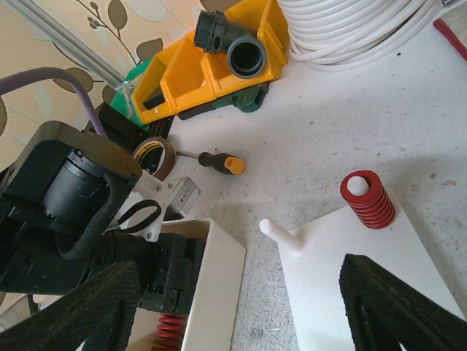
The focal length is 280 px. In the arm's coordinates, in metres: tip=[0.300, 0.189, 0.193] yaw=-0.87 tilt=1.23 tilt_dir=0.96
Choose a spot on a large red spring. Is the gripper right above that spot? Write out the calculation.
Large red spring: pixel (373, 208)
Spot straight below the gripper: (381, 344)
Error right in the picture ~ 0.034 m (as if seen from straight overhead; perspective puts the point's pixel left of the landing spot)
Error up in the picture ~ 0.082 m
Picture right, in the arm's axes = (cos(yaw), sin(yaw)) = (cos(-0.87), sin(-0.87)) = (0.645, -0.764)
Picture up, in the arm's axes = (-sin(yaw), cos(yaw)) = (0.764, 0.645)
Move = error right * picture right + error up * picture up = 0.034 * (0.645, -0.764) + 0.082 * (0.764, 0.645) = (0.085, 0.027) m
Goal = tip + move = (0.300, 0.189) + (0.085, 0.027) = (0.385, 0.216) m
Distance to move = sqrt(0.085**2 + 0.027**2) = 0.089 m
Lined up (within 0.02 m)? 0.089 >= 0.02, so no
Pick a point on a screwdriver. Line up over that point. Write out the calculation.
Screwdriver: pixel (226, 164)
Spot straight below the gripper: (381, 344)
Error right in the picture ~ -0.129 m
Error up in the picture ~ 0.223 m
Picture right, in the arm's axes = (cos(yaw), sin(yaw)) = (cos(-0.87), sin(-0.87)) = (0.645, -0.764)
Picture up, in the arm's axes = (-sin(yaw), cos(yaw)) = (0.764, 0.645)
Move = error right * picture right + error up * picture up = -0.129 * (0.645, -0.764) + 0.223 * (0.764, 0.645) = (0.087, 0.242) m
Goal = tip + move = (0.300, 0.189) + (0.087, 0.242) = (0.387, 0.431) m
Distance to move = sqrt(0.087**2 + 0.242**2) = 0.257 m
Lined up before the move (within 0.02 m)? 0.257 >= 0.02, so no
